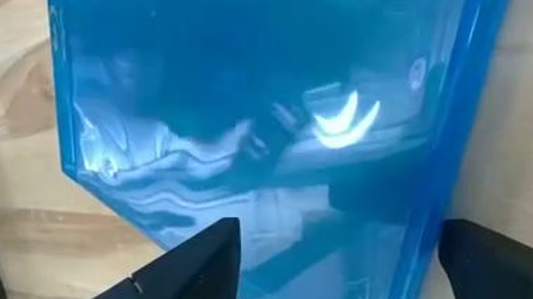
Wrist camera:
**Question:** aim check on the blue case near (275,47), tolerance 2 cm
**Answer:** No.

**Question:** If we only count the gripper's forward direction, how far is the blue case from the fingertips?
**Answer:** 2.6 cm.

